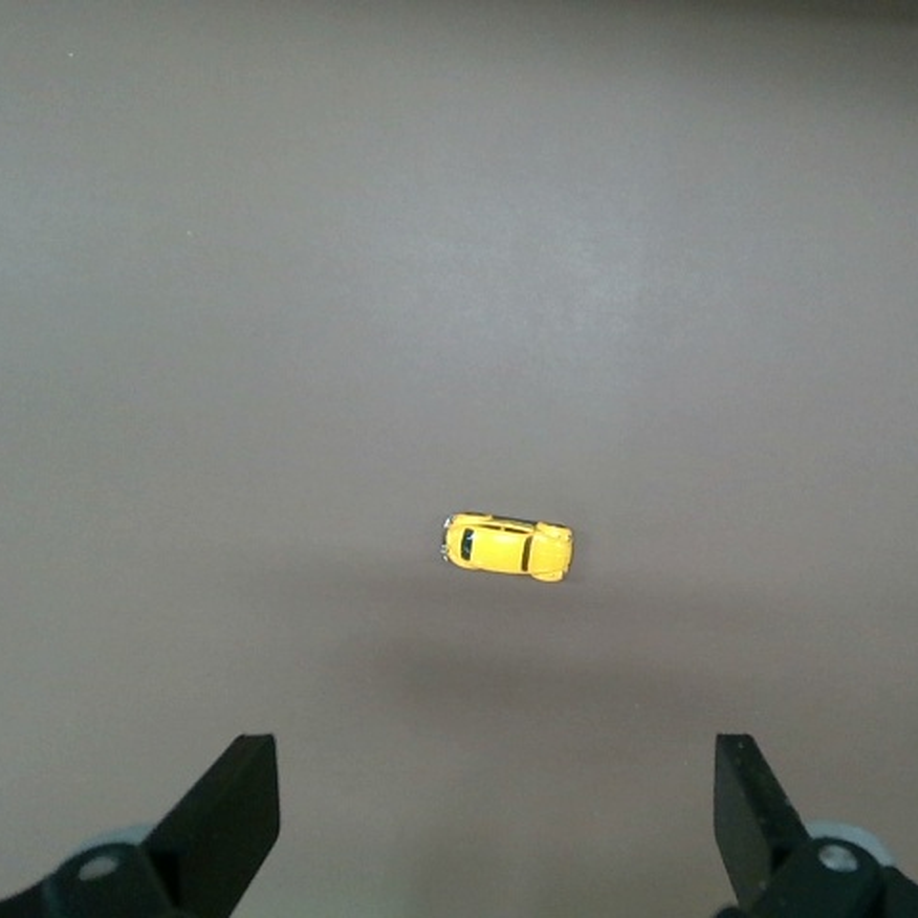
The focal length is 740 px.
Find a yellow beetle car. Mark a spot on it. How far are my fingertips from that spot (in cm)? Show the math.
Where the fingertips would meet: pixel (498, 747), depth ≈ 16.4 cm
Yellow beetle car: pixel (482, 540), depth ≈ 60.6 cm
Ahead = object depth - fingertip depth = 60.6 - 16.4 = 44.2 cm
Right of the fingertips ≈ -4.0 cm
Down from the fingertips ≈ -0.3 cm
Straight-line distance = sqrt(ahead^2 + right^2 + down^2) = sqrt(44.2^2 + (-4.0)^2 + (-0.3)^2) = 44.4 cm
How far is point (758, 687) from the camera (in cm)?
65.3
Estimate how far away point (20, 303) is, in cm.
62.2
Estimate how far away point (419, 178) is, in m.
0.614
